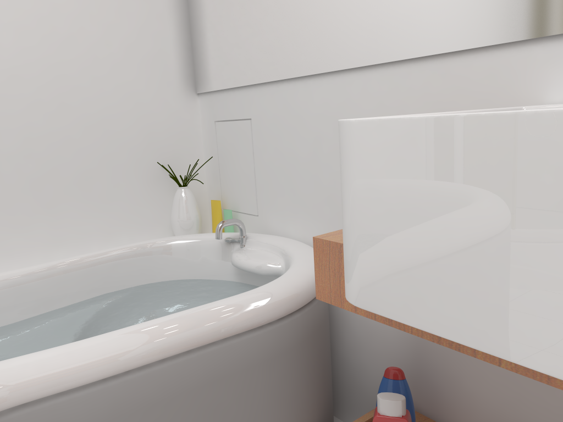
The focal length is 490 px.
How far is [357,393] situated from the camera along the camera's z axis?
1428 millimetres

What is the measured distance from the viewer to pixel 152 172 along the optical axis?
1.79 m

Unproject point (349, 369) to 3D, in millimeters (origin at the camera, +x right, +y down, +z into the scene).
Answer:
(200, 468, 1440)

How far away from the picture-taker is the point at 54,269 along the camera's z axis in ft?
4.54

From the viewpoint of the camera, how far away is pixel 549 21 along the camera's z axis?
85 centimetres

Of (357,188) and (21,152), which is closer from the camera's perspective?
(357,188)

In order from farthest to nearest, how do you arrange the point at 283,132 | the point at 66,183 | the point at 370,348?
the point at 66,183, the point at 283,132, the point at 370,348

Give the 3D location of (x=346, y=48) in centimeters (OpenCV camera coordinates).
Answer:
(16, -41, 123)

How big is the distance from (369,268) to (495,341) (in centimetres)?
15

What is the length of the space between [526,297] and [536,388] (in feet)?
2.37

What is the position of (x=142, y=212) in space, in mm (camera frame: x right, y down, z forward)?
(-508, 5, 1783)

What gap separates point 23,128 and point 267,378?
1096 millimetres

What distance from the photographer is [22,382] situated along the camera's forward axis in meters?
0.77

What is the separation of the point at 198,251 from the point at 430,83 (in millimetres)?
896

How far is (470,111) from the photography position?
0.70 metres

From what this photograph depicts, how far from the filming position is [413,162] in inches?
18.8

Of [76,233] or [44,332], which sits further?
[76,233]

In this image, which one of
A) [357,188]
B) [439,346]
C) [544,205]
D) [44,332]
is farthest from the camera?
[44,332]

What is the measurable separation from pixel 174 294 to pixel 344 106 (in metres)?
0.74

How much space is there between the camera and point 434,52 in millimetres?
1041

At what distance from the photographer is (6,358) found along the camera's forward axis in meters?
1.12

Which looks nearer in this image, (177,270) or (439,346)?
(439,346)

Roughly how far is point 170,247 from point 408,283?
119 cm
